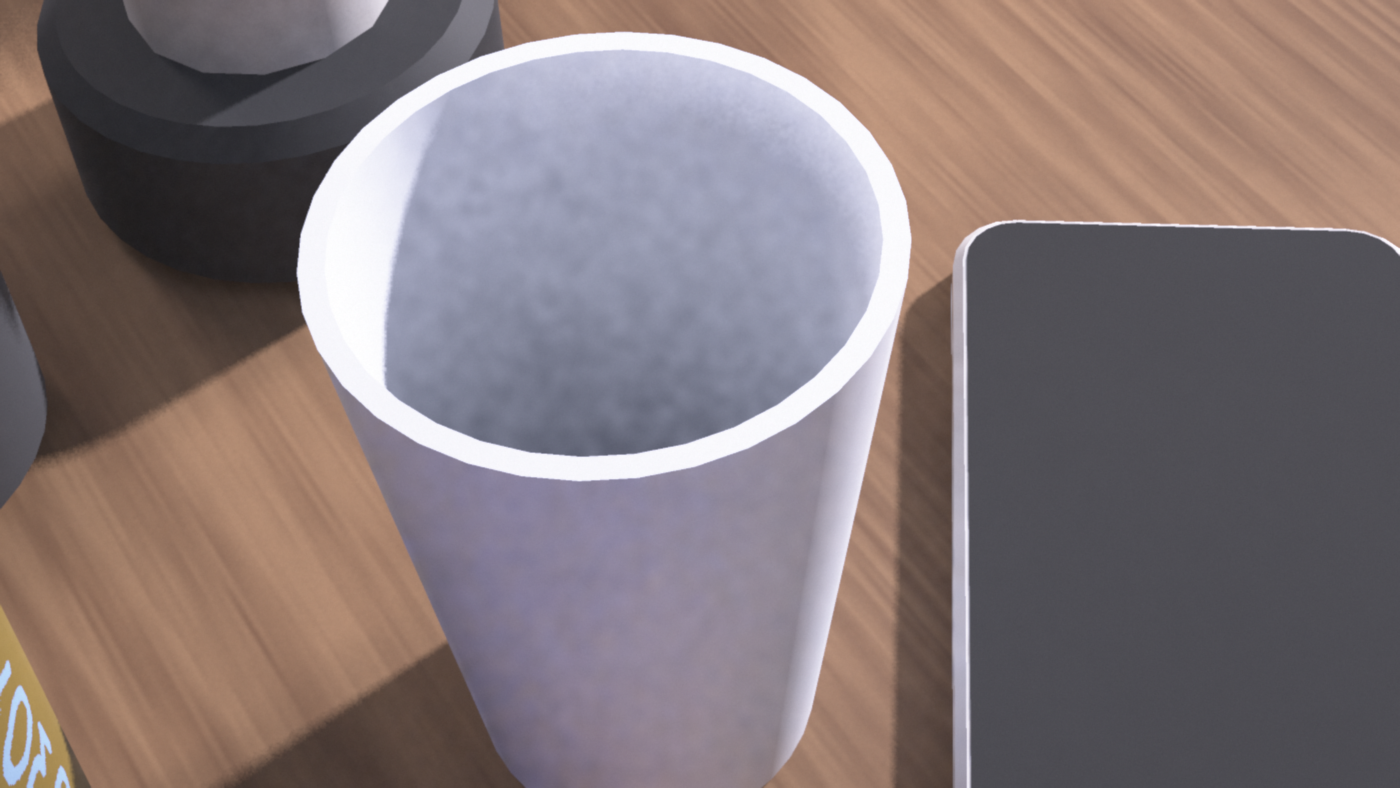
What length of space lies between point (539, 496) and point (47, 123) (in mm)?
202

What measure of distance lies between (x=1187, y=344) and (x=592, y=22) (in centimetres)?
12.9

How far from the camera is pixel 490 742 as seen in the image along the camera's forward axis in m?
0.307

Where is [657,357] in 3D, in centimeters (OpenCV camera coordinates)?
(-0.6, -0.5, 29.6)

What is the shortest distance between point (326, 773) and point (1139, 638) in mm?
114

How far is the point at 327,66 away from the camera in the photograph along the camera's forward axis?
1.131 feet

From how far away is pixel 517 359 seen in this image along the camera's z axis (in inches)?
11.40

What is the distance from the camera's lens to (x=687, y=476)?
0.223m

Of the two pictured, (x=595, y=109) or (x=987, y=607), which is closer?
(x=595, y=109)

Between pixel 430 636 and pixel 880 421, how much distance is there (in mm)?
77

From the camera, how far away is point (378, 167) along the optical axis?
0.254 meters

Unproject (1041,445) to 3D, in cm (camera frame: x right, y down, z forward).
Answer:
(5.0, 0.8, 32.6)

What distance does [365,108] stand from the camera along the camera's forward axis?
340 millimetres

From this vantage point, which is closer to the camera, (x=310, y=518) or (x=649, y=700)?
(x=649, y=700)

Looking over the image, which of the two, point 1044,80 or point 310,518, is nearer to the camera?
point 310,518

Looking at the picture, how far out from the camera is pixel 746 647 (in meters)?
0.261

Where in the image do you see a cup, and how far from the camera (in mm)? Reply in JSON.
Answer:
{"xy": [609, 328], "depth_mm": 292}

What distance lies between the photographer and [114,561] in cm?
32.9
